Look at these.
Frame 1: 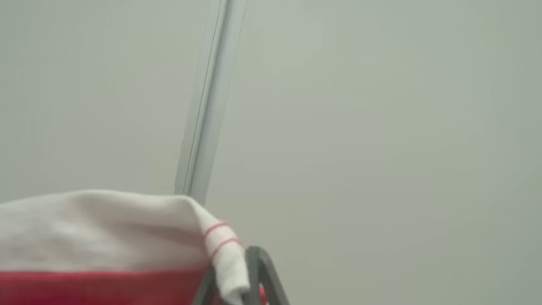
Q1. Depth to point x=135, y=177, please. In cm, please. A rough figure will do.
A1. 72

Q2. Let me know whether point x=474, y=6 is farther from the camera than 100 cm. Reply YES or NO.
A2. NO

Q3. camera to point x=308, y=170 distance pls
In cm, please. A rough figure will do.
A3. 69

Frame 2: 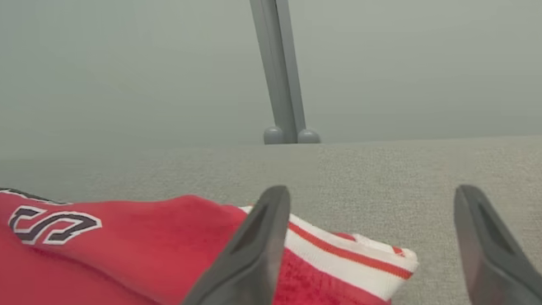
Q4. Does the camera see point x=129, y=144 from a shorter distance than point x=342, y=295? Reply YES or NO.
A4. NO

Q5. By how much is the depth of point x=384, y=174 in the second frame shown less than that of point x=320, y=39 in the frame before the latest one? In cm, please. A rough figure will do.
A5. 40

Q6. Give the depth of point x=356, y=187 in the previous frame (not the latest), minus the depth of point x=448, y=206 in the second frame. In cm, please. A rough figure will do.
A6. 40

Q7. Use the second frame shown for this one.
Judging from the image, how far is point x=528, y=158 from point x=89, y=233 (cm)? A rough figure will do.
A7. 34

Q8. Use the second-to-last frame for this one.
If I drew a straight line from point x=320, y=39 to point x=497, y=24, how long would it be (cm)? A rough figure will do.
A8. 29

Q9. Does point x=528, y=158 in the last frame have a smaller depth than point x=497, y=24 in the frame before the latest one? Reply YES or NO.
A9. YES

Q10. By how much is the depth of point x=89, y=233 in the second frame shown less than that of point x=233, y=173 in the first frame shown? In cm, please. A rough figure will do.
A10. 48

